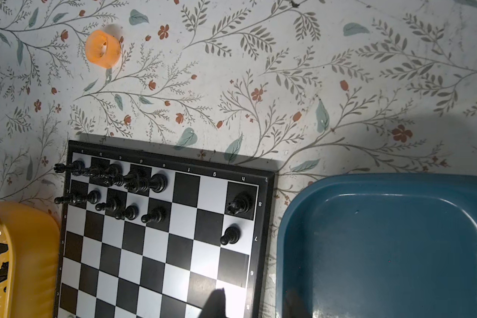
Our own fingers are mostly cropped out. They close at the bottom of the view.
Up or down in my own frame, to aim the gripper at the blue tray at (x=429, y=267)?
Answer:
Down
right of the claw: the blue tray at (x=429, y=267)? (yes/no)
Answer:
Yes
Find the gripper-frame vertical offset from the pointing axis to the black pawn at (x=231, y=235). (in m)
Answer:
Down: 0.081 m
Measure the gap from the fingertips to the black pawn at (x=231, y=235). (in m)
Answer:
~0.149 m
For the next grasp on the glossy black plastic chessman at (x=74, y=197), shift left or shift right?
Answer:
Left
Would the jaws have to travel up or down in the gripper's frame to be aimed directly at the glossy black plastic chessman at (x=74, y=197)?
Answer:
Down
